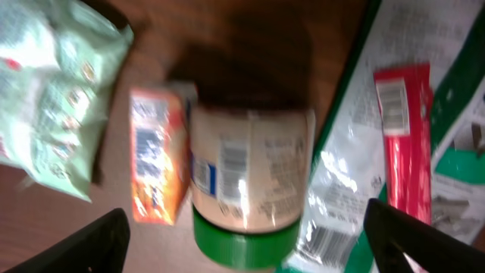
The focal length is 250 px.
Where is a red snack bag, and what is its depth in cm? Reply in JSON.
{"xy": [405, 93], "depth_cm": 14.6}
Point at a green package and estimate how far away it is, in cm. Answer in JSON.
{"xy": [66, 38], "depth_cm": 13.4}
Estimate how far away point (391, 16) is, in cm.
14.2
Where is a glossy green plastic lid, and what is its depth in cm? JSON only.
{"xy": [243, 251], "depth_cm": 12.2}
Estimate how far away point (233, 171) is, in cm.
10.9
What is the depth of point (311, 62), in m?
0.159
